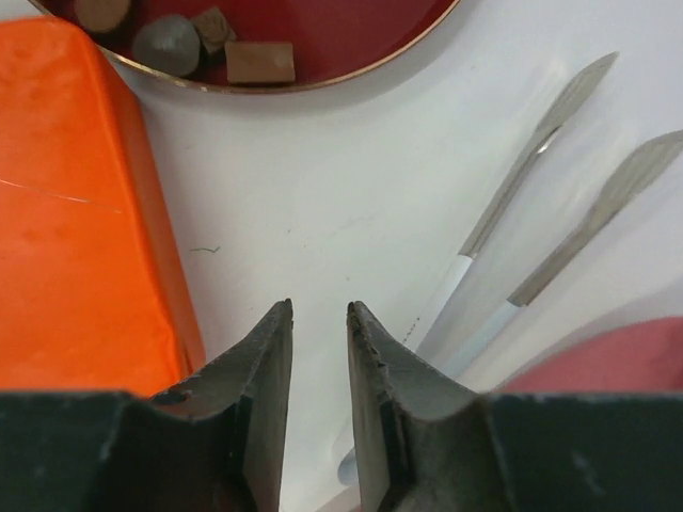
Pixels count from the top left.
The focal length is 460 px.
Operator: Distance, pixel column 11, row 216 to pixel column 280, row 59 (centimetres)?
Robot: Approximately 15.2 centimetres.
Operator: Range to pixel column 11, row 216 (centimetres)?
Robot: Approximately 18.4 centimetres.
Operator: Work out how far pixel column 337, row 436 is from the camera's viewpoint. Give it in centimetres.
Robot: Approximately 27.4 centimetres.
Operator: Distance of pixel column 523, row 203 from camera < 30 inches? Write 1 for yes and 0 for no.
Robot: 1
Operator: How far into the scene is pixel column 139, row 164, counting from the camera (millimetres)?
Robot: Approximately 214 millimetres.
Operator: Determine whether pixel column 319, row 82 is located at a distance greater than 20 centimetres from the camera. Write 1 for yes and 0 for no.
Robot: 1
